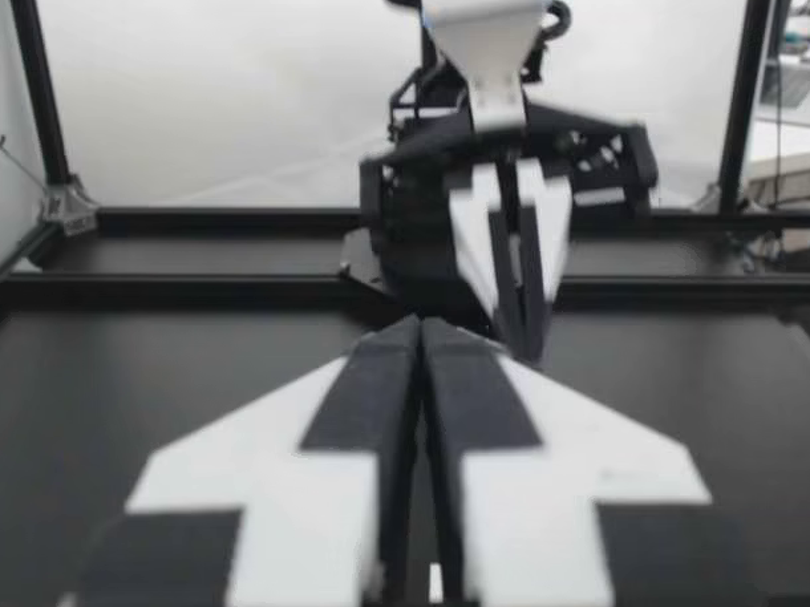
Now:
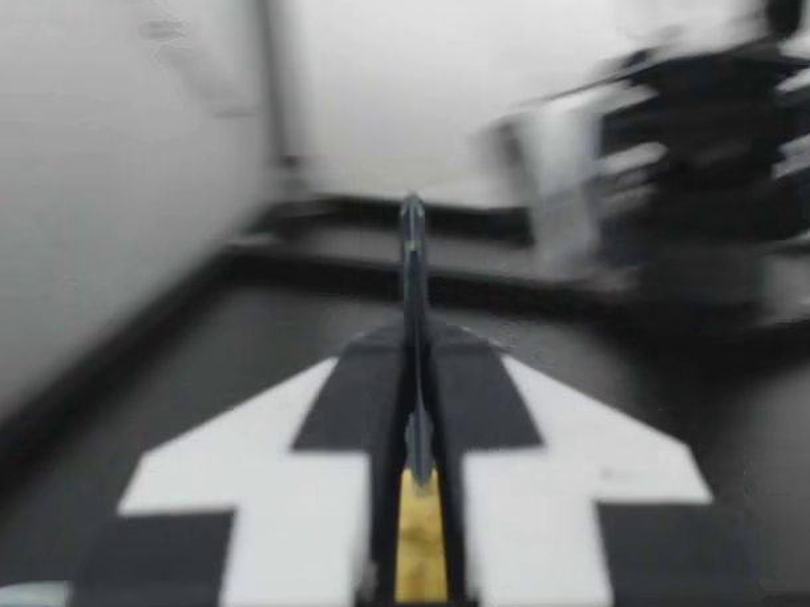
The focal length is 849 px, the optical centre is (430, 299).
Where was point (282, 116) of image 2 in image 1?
[45, 137]
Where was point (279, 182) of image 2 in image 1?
[51, 203]
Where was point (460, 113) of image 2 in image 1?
[225, 118]
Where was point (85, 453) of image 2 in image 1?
out of view
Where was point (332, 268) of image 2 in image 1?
[116, 286]
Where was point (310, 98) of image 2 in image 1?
[72, 116]
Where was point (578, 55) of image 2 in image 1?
[329, 55]
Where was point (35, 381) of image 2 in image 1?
out of view
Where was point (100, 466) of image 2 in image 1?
out of view
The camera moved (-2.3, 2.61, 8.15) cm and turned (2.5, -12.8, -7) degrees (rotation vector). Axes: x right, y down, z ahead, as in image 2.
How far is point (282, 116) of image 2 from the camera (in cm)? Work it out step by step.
Match in image 1: (45, 137)
Lens distortion: small
Without the rotation = (45, 137) rotated by (-2.5, 12.8, 7) degrees = (276, 154)
Parallax in y = 154 − 116 = 38 px
Pixels from centre = 154 − 299 = -145 px
Depth = (focal length × move down − pixels from centre × move ahead) ÷ parallax = (849 × 2.61 − (-145) × 8.15) ÷ 38 = (2215.89 − (-1181.75)) ÷ 38 = 3397.64 ÷ 38 = 89.4 cm
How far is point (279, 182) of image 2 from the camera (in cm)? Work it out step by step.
Match in image 1: (51, 203)
Lens distortion: small
Without the rotation = (51, 203) rotated by (-2.5, 12.8, 7) degrees = (273, 215)
Parallax in y = 215 − 182 = 33 px
Pixels from centre = 215 − 299 = -84 px
Depth = (focal length × move down − pixels from centre × move ahead) ÷ parallax = (849 × 2.61 − (-84) × 8.15) ÷ 33 = (2215.89 − (-684.6)) ÷ 33 = 2900.49 ÷ 33 = 87.9 cm
